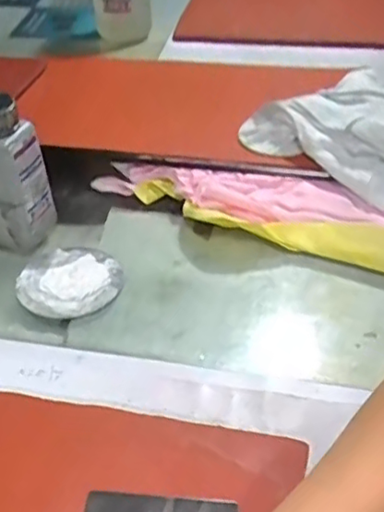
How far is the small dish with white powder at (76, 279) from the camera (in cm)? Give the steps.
Edges: (15, 285), (123, 285)
Real span: about 8.9 cm
Span in pixels = 123 - 15 = 108 px
Focal length: about 650 px
Distance from the camera = focal length * real span / span in pixels = 650 * 8.9 / 108 = 53.6 cm
